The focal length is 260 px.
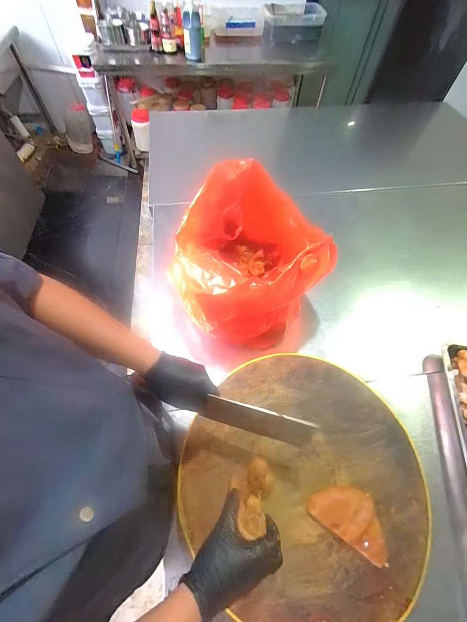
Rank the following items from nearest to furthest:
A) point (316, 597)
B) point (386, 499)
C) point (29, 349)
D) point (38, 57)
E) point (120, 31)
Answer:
point (29, 349) < point (316, 597) < point (386, 499) < point (120, 31) < point (38, 57)

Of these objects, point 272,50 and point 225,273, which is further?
point 272,50

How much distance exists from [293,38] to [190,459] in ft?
7.685

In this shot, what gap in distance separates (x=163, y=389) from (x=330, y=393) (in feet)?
1.254

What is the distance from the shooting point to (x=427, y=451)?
629mm

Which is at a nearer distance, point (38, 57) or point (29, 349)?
point (29, 349)

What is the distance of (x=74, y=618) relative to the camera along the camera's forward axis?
282 mm

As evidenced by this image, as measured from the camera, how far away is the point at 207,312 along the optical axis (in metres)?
0.619

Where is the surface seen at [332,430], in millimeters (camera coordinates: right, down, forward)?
(211, 255, 564)

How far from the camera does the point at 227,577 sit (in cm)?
35.3

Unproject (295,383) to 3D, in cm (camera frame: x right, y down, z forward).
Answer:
(14.4, 16.9, 61.4)

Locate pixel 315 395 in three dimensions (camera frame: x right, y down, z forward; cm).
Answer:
(18.7, 19.2, 60.1)

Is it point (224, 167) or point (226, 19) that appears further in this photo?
point (226, 19)

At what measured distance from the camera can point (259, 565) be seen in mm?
377

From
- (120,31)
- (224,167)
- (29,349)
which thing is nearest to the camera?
(29,349)

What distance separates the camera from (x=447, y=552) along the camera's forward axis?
53.5cm

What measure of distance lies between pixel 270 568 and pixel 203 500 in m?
0.156

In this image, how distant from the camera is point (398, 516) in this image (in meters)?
0.491

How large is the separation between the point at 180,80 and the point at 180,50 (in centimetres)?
31.2

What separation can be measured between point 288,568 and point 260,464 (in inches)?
6.65

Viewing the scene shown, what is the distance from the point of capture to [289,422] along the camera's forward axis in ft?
1.405

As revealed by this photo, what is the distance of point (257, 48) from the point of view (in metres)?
1.732

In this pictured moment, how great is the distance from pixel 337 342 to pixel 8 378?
734 mm
